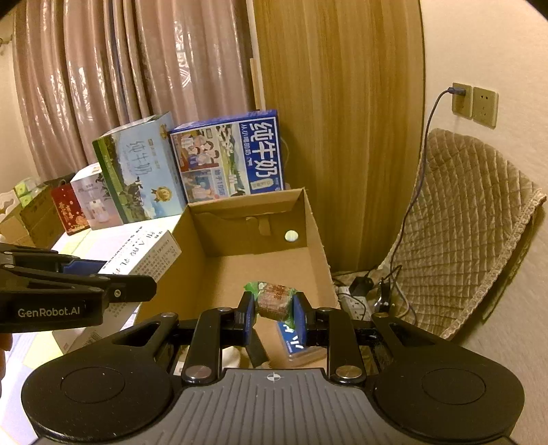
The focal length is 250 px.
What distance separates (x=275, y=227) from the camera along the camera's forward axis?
1.554 feet

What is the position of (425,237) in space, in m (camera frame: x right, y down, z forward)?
(0.450, 0.000, 0.663)

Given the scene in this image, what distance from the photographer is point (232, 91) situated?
4.278 feet

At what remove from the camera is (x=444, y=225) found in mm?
575

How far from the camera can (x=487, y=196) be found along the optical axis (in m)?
0.41

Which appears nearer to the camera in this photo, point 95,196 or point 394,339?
point 394,339

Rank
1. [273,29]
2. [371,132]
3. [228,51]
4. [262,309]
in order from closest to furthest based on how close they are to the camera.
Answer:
[262,309]
[273,29]
[371,132]
[228,51]

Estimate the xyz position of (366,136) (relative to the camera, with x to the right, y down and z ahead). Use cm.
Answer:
(28.5, -30.6, 69.9)

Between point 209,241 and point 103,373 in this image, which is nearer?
point 103,373

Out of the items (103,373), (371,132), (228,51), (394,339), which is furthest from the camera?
(228,51)

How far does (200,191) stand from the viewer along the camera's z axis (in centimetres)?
68.0

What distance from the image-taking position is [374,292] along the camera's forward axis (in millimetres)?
738

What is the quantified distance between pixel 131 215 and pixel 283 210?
48.1cm

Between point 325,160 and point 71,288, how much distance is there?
73.8 centimetres

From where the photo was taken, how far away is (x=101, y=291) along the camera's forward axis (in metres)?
0.11

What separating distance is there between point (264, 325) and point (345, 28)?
74.0 centimetres

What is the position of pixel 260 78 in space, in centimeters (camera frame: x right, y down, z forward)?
(-3.6, -44.2, 61.8)

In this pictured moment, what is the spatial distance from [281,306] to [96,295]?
98 mm

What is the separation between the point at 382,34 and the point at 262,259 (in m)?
0.70

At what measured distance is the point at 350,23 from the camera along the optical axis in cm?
49.2

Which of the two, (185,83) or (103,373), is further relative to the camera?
(185,83)

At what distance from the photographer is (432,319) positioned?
60.5 cm

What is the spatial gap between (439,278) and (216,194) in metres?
0.66
